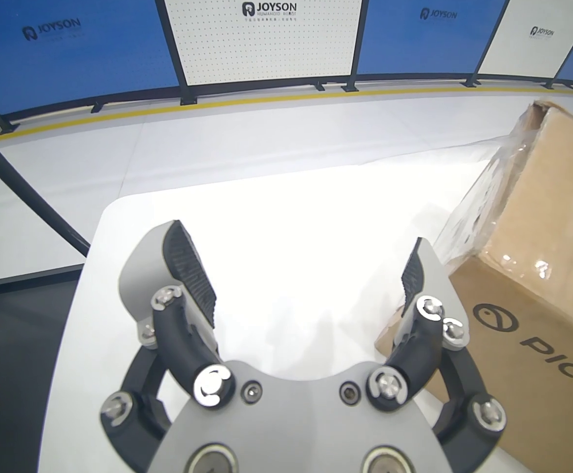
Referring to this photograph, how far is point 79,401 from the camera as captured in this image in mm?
202

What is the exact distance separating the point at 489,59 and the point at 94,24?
11.967ft

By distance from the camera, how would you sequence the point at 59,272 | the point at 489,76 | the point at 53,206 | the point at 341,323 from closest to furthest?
the point at 341,323 → the point at 59,272 → the point at 53,206 → the point at 489,76

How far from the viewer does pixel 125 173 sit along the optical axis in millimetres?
1429

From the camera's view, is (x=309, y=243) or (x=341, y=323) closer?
(x=341, y=323)

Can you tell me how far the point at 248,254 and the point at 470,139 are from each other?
2137 millimetres

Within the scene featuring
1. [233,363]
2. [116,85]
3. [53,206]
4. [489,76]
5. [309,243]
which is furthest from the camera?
[489,76]

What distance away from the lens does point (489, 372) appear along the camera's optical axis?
5.14 inches

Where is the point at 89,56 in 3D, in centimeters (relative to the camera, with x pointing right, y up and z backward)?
(-144.4, 130.6, -160.5)

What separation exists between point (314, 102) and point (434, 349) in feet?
7.564

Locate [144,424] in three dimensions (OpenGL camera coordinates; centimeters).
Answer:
(-3.9, -5.2, -6.5)

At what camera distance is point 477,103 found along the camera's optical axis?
81.30 inches

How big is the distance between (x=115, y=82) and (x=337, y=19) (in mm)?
1851

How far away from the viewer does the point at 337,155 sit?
1522mm

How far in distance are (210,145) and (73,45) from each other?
122.4 centimetres

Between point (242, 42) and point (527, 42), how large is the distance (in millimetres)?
3115

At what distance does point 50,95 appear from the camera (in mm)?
1728

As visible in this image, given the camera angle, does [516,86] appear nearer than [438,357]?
No

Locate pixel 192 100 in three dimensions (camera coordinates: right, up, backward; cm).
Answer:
(-82.6, 118.2, -200.3)

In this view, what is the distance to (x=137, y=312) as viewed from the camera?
87 mm

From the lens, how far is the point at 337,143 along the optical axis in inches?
63.32

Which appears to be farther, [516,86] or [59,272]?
[516,86]

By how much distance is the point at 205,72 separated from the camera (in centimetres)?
188.2
